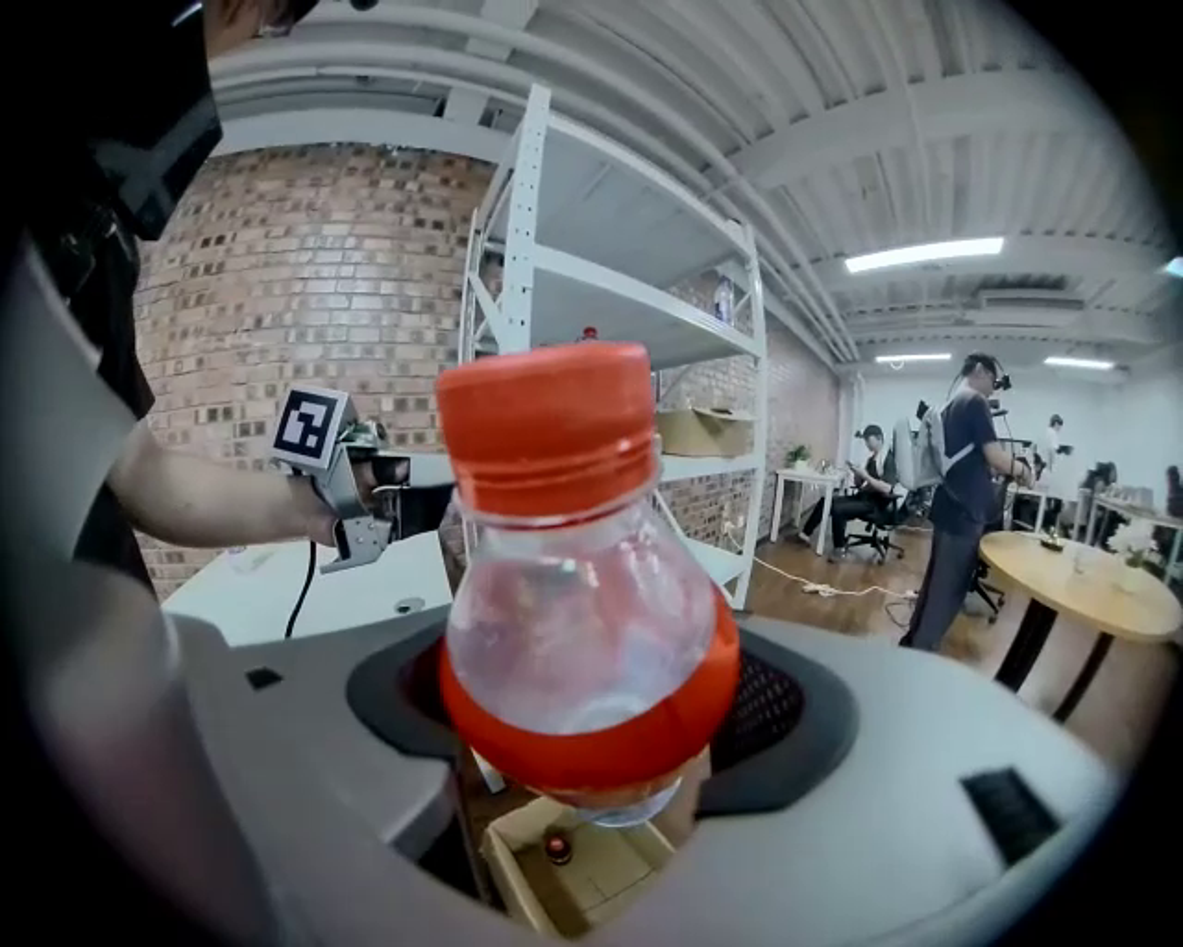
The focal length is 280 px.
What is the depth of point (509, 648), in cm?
6.7
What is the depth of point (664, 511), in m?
1.448
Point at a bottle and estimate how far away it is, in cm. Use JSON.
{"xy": [588, 666], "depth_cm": 6.3}
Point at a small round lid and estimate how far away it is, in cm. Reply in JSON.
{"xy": [548, 431], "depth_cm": 6.1}
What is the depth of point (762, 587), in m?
1.805
